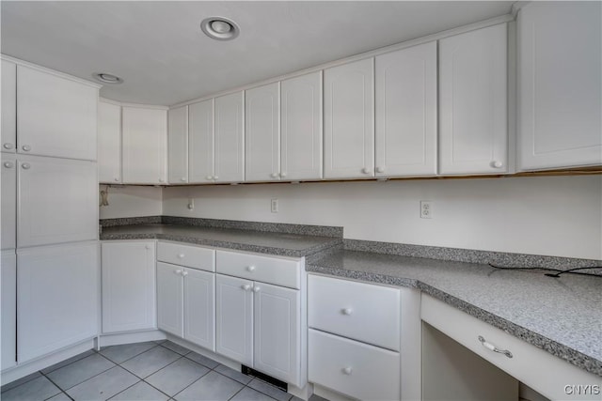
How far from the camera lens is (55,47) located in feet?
5.07

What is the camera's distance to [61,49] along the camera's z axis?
1.56 meters

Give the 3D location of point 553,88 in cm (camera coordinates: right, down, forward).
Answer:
(99, -44, 103)

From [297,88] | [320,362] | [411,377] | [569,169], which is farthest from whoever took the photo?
[297,88]

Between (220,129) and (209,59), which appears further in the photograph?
(220,129)

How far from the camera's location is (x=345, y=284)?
144 centimetres

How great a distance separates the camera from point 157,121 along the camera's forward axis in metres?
2.53

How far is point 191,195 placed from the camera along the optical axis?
9.34 feet

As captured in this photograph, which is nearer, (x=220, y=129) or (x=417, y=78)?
(x=417, y=78)

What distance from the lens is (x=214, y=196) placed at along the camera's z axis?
2691 mm

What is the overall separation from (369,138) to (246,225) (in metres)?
1.41

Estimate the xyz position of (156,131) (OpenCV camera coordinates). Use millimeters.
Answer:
(-1383, -657, 2529)

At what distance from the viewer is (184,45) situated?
5.00 ft

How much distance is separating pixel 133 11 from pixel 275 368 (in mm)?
2055

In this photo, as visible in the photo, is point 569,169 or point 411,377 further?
point 411,377

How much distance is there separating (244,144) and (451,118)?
142 cm

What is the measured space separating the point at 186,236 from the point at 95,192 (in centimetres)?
77

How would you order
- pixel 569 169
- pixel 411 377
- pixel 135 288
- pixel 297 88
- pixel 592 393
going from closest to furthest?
pixel 592 393
pixel 569 169
pixel 411 377
pixel 297 88
pixel 135 288

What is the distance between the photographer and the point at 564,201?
1344 millimetres

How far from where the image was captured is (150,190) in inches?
116

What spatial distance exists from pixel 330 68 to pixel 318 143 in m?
0.48

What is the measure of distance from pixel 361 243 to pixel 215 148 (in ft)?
4.66

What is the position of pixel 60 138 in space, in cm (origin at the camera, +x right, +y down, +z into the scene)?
(-168, -43, 185)
